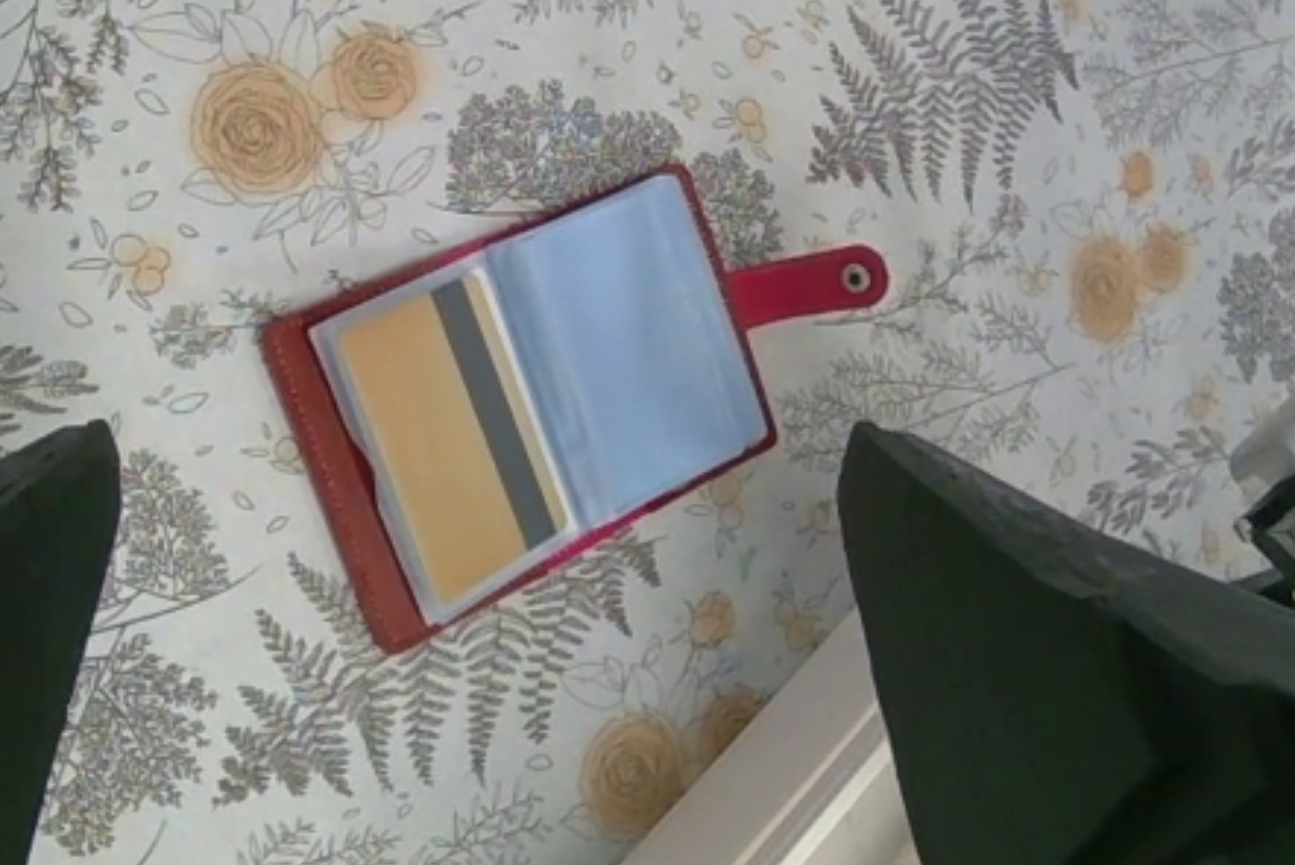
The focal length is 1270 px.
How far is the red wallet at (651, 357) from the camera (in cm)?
41.2
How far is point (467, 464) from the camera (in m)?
0.376
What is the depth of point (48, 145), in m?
0.338
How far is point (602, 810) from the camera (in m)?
0.404
